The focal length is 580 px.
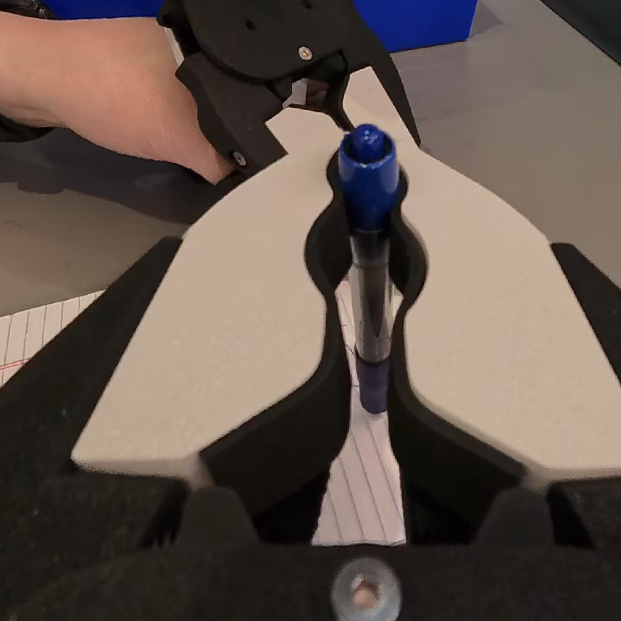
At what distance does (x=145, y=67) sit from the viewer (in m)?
0.23

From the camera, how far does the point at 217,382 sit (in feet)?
0.25

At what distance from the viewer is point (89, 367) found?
78 millimetres

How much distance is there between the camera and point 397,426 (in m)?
0.08

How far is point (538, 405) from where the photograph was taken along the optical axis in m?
0.07

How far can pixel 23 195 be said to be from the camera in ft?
0.99

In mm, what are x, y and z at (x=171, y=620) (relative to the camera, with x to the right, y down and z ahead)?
(-10, 24, 54)

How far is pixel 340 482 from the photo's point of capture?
0.21m

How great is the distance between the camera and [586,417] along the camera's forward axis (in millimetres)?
69

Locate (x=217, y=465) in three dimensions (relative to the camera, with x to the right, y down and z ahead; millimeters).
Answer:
(-9, 16, 69)

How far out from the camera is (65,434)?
7.2cm
